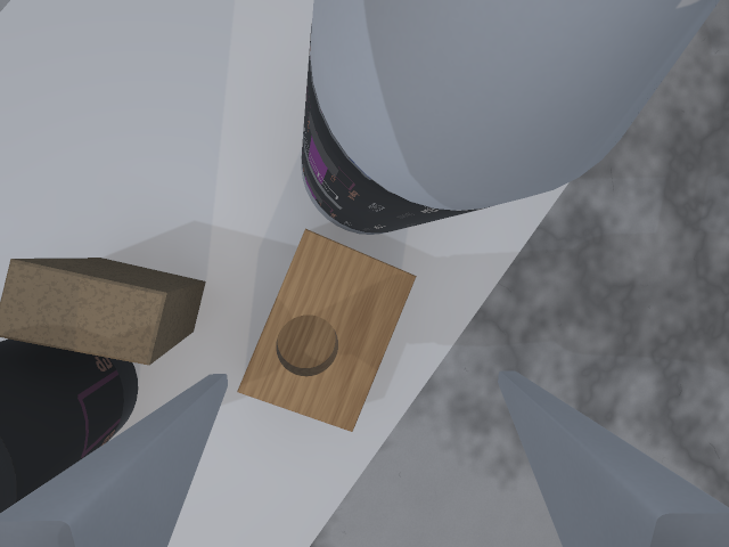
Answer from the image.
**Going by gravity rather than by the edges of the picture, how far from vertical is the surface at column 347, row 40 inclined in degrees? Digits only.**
26

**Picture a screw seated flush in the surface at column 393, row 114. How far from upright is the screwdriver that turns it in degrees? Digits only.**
64

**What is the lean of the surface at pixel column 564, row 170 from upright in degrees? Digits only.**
26

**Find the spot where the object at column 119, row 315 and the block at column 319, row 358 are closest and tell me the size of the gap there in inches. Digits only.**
1.0

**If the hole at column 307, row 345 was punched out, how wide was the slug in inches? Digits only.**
0.9

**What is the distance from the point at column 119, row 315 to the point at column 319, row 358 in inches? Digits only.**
3.0

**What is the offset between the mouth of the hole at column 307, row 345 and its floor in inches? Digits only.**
0.5

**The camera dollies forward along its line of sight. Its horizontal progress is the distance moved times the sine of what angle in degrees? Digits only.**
10

